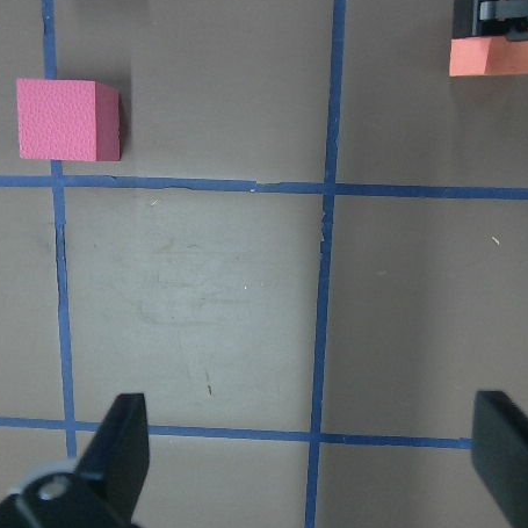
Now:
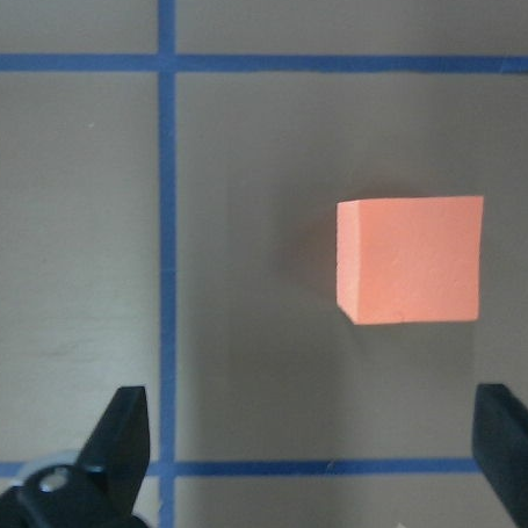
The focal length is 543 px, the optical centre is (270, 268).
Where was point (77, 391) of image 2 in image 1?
[266, 131]
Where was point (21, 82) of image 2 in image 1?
out of view
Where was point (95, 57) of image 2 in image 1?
out of view
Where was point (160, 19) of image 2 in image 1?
out of view
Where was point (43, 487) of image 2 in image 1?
on the gripper
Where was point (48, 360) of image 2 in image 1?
[247, 107]
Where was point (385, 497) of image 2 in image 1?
[481, 220]
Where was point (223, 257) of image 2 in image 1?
[378, 31]
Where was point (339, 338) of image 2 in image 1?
[458, 97]
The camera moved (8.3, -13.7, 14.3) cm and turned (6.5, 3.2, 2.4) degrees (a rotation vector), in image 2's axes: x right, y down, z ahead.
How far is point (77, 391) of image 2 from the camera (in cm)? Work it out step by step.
Same point in image 1: (266, 131)
Lens distortion: small
Corrected for the turn = (266, 131) rotated by (-6.5, -3.2, -2.4) degrees = (232, 196)
Disparity in y = 196 - 391 = -195 px
Pixels from centre = 196 - 268 = -72 px
Depth = (focal length × move down - pixels from centre × move ahead) / disparity = (543 × (-13.7) - (-72) × 14.3) / (-195) = (-7439.1 - (-1029.6)) / (-195) = -6409.5 / (-195) = 32.9 cm
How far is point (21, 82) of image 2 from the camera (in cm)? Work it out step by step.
Same point in image 1: out of view, so can't triangulate
Depth ≈ 30.7 cm
